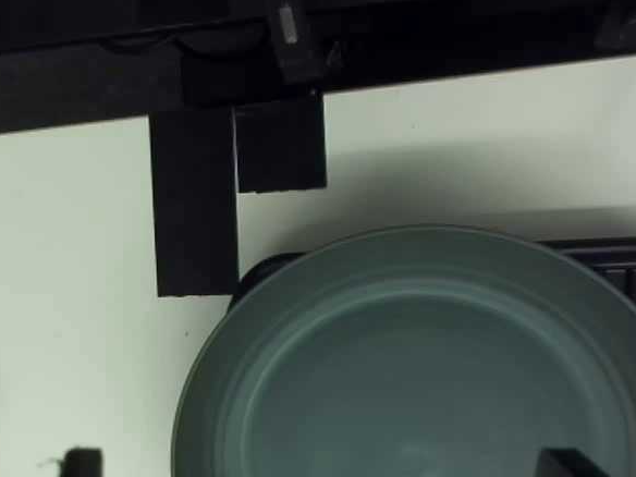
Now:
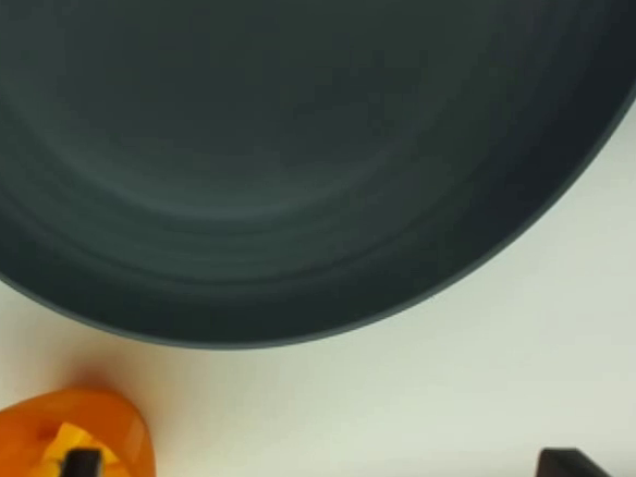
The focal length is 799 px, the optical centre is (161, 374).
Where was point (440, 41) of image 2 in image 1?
out of view
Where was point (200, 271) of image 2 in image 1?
out of view
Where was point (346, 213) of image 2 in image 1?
out of view
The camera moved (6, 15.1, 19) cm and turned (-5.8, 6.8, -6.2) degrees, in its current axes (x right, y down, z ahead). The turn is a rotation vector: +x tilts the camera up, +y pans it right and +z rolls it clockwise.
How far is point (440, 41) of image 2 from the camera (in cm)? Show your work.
Match in image 1: out of view, so can't triangulate
Depth ≈ 26.0 cm
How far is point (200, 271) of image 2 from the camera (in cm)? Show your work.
Match in image 1: out of view, so can't triangulate
Depth ≈ 27.9 cm
